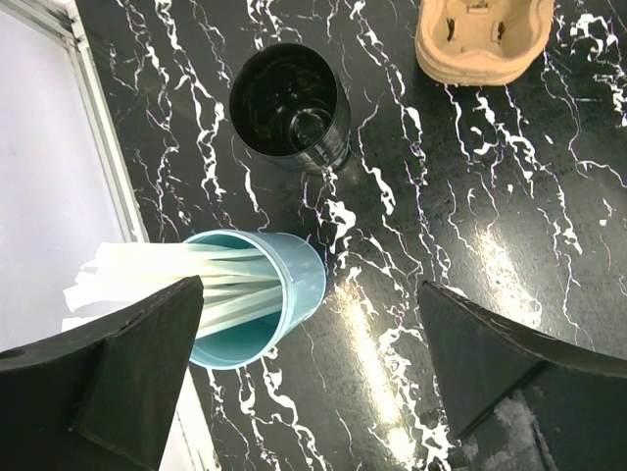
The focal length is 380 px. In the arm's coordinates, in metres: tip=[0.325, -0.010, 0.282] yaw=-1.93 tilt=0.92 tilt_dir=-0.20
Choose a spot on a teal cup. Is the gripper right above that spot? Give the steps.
Teal cup: at (231, 348)
Where the gripper would land: (365, 266)
Offset right in the picture ≈ -0.101 m
Offset up in the picture ≈ -0.067 m
Picture right, in the arm's axes = (cos(yaw), sin(yaw)) = (cos(-1.93), sin(-1.93)) = (-0.352, -0.936)
Picture up, in the arm's axes = (-sin(yaw), cos(yaw)) = (0.936, -0.352)
Move = offset right × picture right + offset up × picture up = -0.101 × (-0.352, -0.936) + (-0.067) × (0.936, -0.352) = (-0.027, 0.118) m
Goal = tip + move = (0.325, -0.010) + (-0.027, 0.118) = (0.298, 0.108) m
Length of the move = √((-0.027)² + 0.118²) = 0.121 m
Lined up (within 0.02 m)? 0.121 ≥ 0.02, so no
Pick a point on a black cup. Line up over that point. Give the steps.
Black cup: at (290, 110)
Where the gripper would land: (365, 266)
Offset right in the picture ≈ -0.067 m
Offset up in the picture ≈ 0.151 m
Picture right, in the arm's axes = (cos(yaw), sin(yaw)) = (cos(-1.93), sin(-1.93)) = (-0.352, -0.936)
Picture up, in the arm's axes = (-sin(yaw), cos(yaw)) = (0.936, -0.352)
Move = offset right × picture right + offset up × picture up = -0.067 × (-0.352, -0.936) + 0.151 × (0.936, -0.352) = (0.165, 0.010) m
Goal = tip + move = (0.325, -0.010) + (0.165, 0.010) = (0.490, 0.000) m
Length of the move = √(0.165² + 0.010²) = 0.165 m
Lined up before the move (within 0.02 m)? 0.165 ≥ 0.02, so no
